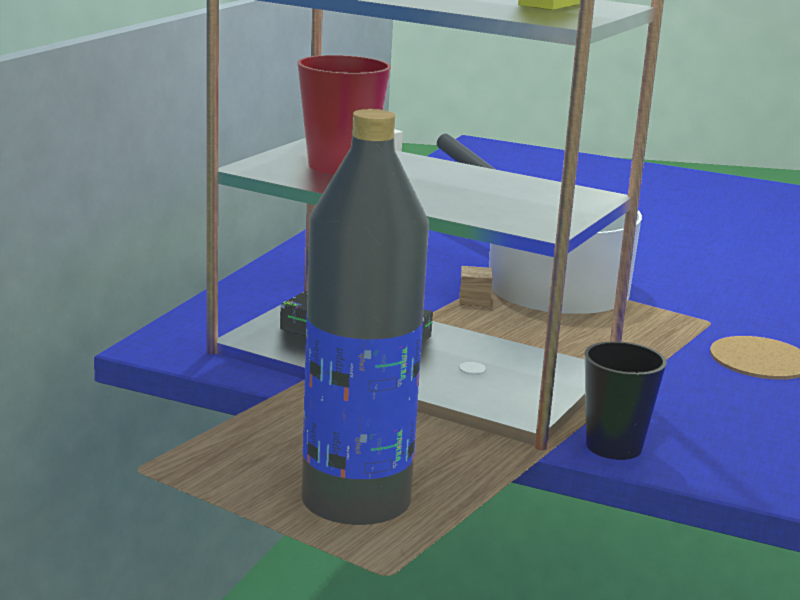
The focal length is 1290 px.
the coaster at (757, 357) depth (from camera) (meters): 1.34
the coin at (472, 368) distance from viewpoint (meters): 1.25
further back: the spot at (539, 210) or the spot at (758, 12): spot at (758, 12)
